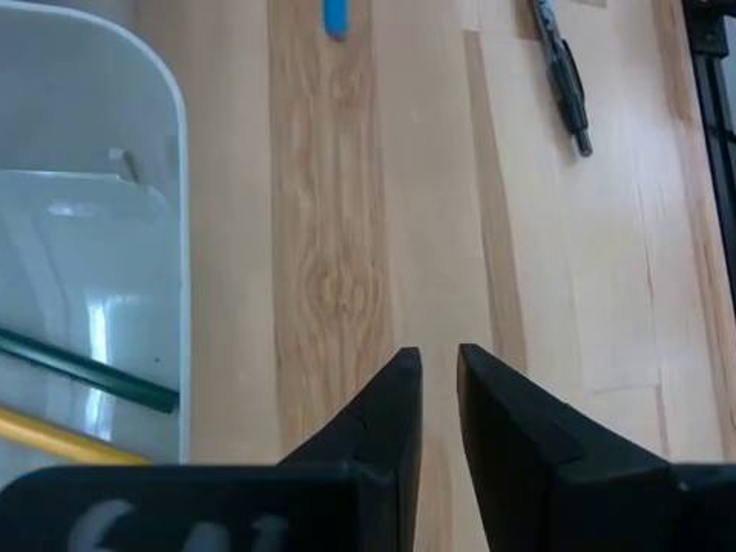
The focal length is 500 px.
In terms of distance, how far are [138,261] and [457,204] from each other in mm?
129

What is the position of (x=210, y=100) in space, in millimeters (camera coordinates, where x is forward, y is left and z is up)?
(198, 61, 69)

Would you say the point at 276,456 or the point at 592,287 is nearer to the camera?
the point at 276,456

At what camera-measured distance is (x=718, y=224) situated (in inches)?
10.02

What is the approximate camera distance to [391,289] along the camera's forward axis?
204mm

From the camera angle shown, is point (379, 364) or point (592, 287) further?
point (592, 287)

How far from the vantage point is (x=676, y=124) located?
0.851ft

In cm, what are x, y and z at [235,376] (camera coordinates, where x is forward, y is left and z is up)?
(18.3, 4.8, -3.7)

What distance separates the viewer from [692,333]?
0.238 metres

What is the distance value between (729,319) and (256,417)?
0.779 feet

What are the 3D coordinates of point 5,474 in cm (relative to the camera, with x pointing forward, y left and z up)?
(15.8, 11.3, -6.2)

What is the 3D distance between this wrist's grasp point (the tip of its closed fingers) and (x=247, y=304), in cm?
10.0

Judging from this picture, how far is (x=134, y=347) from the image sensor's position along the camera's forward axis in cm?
17.3

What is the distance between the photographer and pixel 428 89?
0.224m

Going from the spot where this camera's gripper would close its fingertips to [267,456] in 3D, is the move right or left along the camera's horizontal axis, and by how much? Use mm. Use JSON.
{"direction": "left", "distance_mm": 52}

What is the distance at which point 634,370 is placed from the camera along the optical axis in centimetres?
22.6

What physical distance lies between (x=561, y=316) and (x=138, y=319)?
0.570ft

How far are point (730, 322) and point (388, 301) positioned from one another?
185 mm

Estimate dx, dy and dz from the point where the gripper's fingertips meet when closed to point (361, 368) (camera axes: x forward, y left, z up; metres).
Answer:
(0.086, 0.018, -0.016)

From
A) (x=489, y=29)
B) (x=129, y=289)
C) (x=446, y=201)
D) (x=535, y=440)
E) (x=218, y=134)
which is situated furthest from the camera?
(x=489, y=29)

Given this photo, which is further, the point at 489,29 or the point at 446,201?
the point at 489,29

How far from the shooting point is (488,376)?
0.087 m

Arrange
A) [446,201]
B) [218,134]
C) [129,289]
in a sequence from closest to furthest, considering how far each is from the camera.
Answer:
[129,289] → [218,134] → [446,201]

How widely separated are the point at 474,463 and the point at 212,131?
0.160 metres

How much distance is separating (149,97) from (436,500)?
17.0 centimetres

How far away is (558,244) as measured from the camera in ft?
0.746

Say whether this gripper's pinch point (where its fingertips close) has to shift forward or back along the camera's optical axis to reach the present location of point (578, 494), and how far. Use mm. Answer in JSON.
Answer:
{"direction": "back", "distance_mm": 58}
